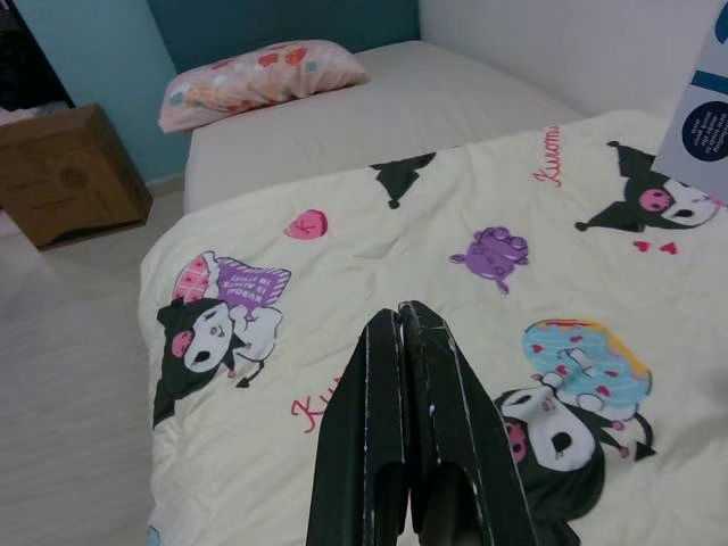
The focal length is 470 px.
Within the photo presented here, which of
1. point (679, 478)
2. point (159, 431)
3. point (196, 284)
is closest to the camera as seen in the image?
point (679, 478)

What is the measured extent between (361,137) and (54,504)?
3.174 ft

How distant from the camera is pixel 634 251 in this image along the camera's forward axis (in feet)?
2.09

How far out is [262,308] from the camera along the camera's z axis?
630mm

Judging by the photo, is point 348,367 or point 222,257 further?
point 222,257

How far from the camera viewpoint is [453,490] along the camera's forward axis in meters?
0.07

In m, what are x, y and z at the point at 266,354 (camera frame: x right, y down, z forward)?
(-0.132, 0.095, 0.583)

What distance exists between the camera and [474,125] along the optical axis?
0.95m

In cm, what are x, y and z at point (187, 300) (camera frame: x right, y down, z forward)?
(-26.4, 3.2, 66.3)

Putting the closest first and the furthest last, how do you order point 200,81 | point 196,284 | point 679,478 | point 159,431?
point 679,478, point 159,431, point 196,284, point 200,81

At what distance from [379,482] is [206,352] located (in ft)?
1.90

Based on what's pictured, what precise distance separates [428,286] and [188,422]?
34.3 cm

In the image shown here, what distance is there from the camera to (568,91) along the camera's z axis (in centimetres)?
102.7

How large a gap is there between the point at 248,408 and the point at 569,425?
347 millimetres

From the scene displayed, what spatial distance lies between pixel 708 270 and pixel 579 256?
0.15 metres

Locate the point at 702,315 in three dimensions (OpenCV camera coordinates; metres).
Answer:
(0.387, 0.043, 0.552)

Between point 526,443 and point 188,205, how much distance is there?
2.375ft

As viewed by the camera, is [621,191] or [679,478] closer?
[679,478]

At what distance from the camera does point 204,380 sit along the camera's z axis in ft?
1.90

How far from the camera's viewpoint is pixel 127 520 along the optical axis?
0.89m

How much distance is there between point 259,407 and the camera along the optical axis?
0.53 m

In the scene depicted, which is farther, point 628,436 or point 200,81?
point 200,81

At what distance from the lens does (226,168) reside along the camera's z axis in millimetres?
969
